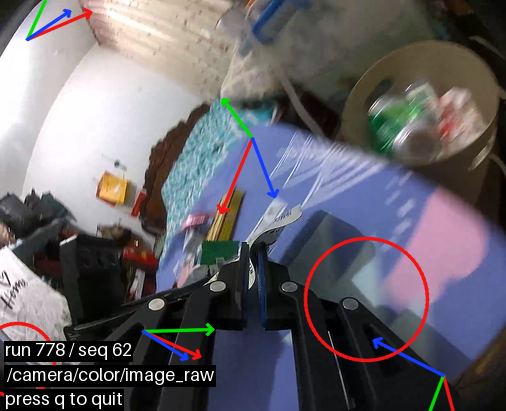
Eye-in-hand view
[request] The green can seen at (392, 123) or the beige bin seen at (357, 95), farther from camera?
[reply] the beige bin
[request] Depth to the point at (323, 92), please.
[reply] 436 millimetres
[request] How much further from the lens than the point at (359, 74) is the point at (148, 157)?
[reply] 1846 millimetres
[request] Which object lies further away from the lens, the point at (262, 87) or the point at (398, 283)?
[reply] the point at (262, 87)
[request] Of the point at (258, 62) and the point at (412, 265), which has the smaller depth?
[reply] the point at (412, 265)
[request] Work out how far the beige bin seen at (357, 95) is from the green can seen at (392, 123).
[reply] 79 millimetres
